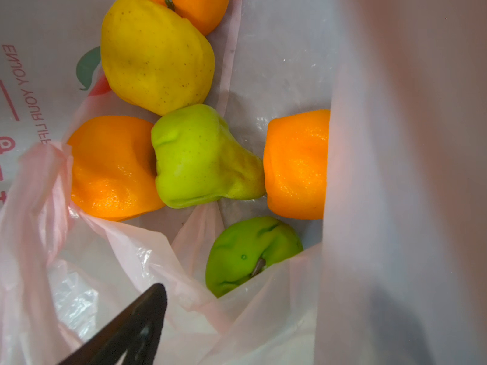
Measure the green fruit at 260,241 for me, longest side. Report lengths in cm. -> 5.9
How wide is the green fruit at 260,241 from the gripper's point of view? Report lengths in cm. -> 3.4
